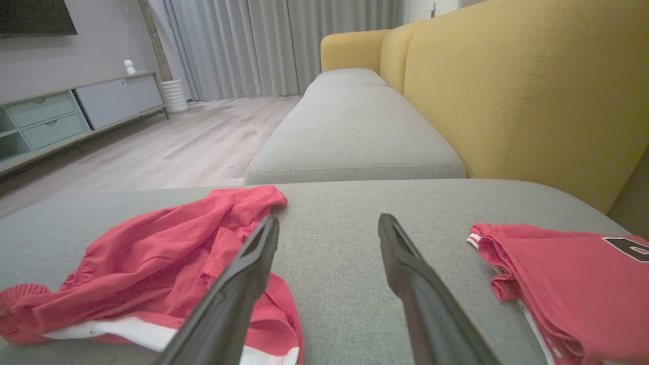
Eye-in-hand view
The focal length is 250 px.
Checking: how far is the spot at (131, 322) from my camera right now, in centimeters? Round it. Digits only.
20

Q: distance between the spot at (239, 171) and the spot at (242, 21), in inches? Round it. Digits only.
108

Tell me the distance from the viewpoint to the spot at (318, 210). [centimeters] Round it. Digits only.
36

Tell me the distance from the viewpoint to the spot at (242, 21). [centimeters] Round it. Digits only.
310

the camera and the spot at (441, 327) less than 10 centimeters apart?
Yes

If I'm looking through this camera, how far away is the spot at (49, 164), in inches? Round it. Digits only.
71

